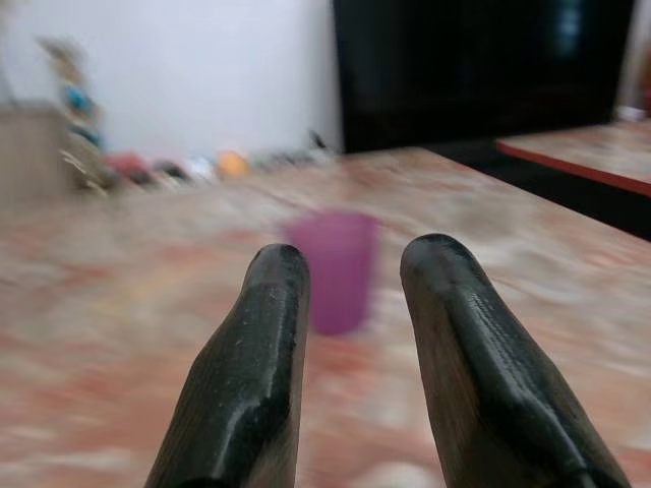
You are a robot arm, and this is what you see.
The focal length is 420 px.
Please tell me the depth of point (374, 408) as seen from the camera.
In this image, the depth of point (374, 408) is roughly 242 mm.

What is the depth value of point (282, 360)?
Relative to the camera, point (282, 360) sits at a depth of 61 mm.

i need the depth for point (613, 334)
Along the camera's viewing axis, point (613, 334) is 286 mm out.

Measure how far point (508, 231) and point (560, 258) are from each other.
As the crow flies, point (508, 231) to point (560, 258) is 75 mm.

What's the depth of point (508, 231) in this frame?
The z-distance from the camera to point (508, 231) is 457 mm.

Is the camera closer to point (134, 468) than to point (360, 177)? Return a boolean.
true

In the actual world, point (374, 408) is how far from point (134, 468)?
A string stretched from point (374, 408) to point (134, 468) would measure 135 mm.

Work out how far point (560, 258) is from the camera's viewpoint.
Relative to the camera, point (560, 258) sits at a depth of 392 mm.

